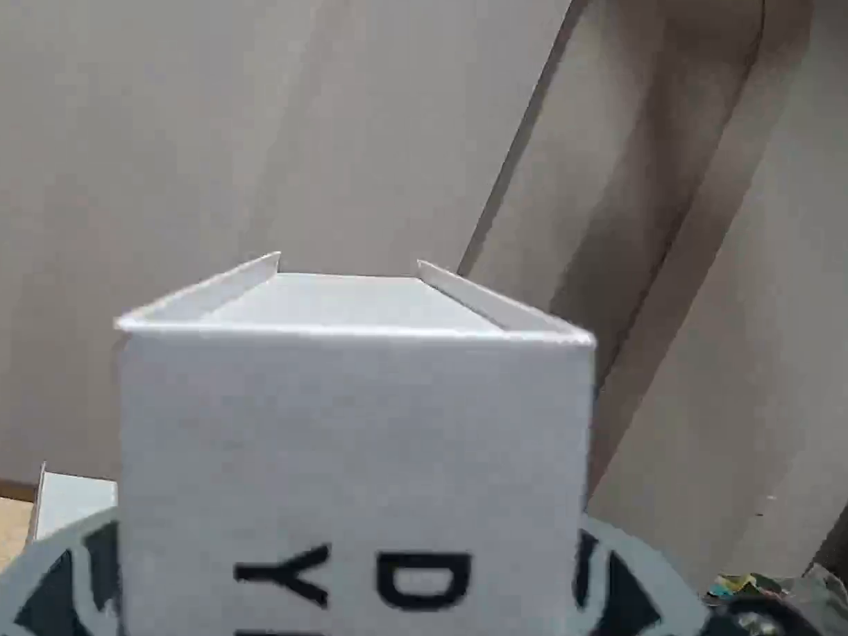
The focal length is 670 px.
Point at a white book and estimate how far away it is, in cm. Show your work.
Position in the image: (353, 485)
Opposite edges: (123, 623), (564, 623)
Span in pixels = 564 − 123 = 441 px
Physical span ≈ 5.4 cm
Depth = focal length × physical span ÷ span in pixels = 670 × 5.4 ÷ 441 = 8.2 cm
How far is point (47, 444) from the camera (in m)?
1.758
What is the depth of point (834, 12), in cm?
174.1
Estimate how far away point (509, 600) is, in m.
0.078
